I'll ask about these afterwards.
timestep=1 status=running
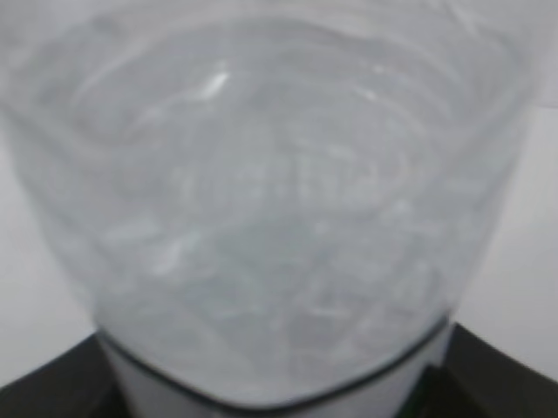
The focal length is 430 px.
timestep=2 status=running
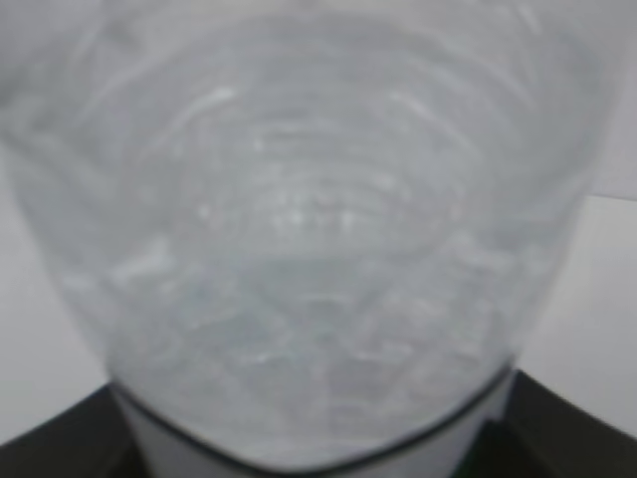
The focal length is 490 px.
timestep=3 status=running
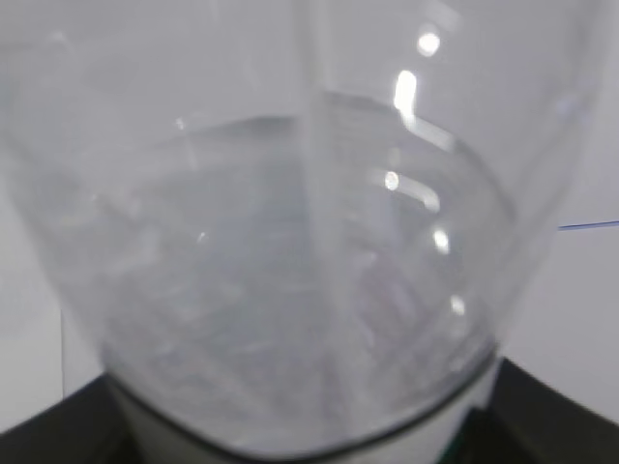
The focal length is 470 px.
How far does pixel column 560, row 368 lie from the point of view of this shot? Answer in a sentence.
The camera is separated from pixel column 560, row 368 by 246 mm.

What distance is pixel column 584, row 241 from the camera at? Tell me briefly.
The depth of pixel column 584, row 241 is 263 mm.

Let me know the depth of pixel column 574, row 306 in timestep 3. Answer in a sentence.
The distance between the lens and pixel column 574, row 306 in timestep 3 is 251 mm.

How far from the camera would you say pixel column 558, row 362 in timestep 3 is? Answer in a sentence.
Pixel column 558, row 362 in timestep 3 sits 246 mm from the camera.

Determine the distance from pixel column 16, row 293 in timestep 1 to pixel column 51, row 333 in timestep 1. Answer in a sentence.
The straight-line distance between pixel column 16, row 293 in timestep 1 and pixel column 51, row 333 in timestep 1 is 38 mm.

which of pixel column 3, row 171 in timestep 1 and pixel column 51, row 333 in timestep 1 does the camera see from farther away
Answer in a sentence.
Of the pair pixel column 3, row 171 in timestep 1 and pixel column 51, row 333 in timestep 1, the one farther out is pixel column 3, row 171 in timestep 1.

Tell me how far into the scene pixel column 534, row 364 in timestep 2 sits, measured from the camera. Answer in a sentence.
From the lens, pixel column 534, row 364 in timestep 2 is about 295 mm away.

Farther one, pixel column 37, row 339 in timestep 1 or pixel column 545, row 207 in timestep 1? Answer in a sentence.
Between pixel column 37, row 339 in timestep 1 and pixel column 545, row 207 in timestep 1, the one lying at greater depth is pixel column 545, row 207 in timestep 1.

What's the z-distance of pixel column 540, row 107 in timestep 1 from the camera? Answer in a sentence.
The depth at pixel column 540, row 107 in timestep 1 is 331 mm.

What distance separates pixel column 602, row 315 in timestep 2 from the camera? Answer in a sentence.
The depth at pixel column 602, row 315 in timestep 2 is 322 mm.

